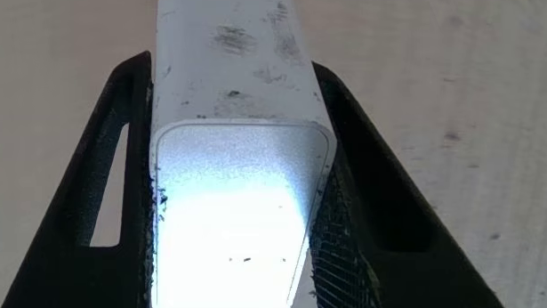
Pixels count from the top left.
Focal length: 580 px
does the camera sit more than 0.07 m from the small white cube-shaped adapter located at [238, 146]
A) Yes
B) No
A)
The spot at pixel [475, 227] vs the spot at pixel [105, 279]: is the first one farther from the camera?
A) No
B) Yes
B)
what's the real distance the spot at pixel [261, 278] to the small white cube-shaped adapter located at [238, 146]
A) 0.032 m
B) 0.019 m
A)
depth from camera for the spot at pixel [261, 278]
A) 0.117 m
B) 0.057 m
A)
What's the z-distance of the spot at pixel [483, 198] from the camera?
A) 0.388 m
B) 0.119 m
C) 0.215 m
C)
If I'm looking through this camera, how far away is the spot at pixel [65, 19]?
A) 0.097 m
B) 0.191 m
B)
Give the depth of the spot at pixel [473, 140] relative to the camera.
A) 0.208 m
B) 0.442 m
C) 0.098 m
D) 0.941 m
A)
